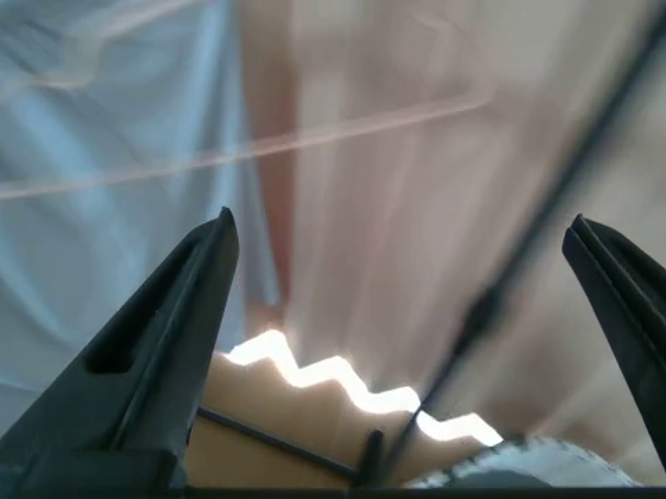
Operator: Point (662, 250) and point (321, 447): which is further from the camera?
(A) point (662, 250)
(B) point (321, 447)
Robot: B
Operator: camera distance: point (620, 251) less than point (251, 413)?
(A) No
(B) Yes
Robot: B
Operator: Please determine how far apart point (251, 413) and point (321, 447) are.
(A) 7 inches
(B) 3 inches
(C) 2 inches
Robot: A
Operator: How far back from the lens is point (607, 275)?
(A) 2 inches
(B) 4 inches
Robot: B
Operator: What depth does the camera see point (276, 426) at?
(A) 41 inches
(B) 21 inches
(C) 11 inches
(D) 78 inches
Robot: A
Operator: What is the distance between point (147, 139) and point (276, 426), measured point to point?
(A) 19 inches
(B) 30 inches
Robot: B
